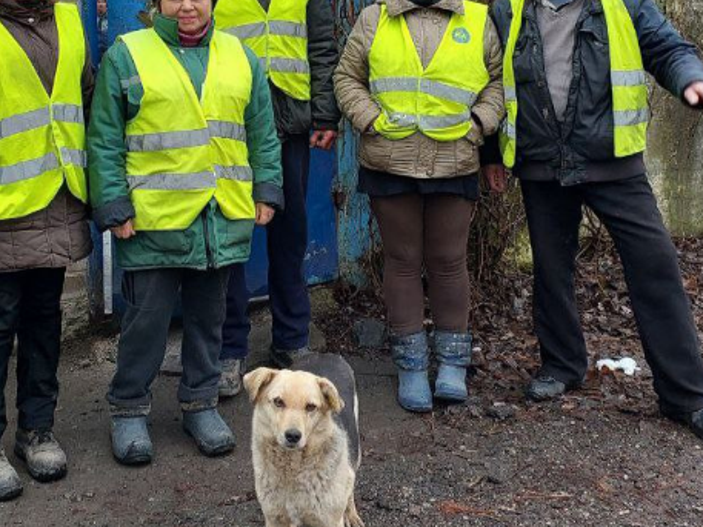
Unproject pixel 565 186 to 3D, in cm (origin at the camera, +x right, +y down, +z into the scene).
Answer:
(94, -34, 454)

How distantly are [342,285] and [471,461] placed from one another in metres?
2.08

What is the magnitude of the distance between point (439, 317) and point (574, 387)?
30.0 inches

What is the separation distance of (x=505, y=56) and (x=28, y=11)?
2.09 metres

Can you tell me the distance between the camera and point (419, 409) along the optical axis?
185 inches

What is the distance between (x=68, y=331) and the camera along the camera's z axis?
209 inches

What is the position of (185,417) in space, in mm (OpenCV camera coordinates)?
(-729, 673, 4387)

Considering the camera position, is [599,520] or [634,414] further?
[634,414]

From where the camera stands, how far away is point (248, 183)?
415 centimetres

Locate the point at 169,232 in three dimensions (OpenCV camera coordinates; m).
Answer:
(-0.72, -0.12, 3.94)

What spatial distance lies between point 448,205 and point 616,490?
1.41 meters

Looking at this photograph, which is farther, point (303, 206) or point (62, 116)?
point (303, 206)

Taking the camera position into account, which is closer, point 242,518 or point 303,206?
point 242,518

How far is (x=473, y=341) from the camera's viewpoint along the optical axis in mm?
5680

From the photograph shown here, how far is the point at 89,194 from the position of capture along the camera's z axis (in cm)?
392

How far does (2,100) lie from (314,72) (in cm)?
162

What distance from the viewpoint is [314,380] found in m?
3.10

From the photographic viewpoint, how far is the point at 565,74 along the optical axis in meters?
4.44

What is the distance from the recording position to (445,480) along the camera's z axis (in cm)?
407

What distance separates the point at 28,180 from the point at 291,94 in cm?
145

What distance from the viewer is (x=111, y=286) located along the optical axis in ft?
17.4
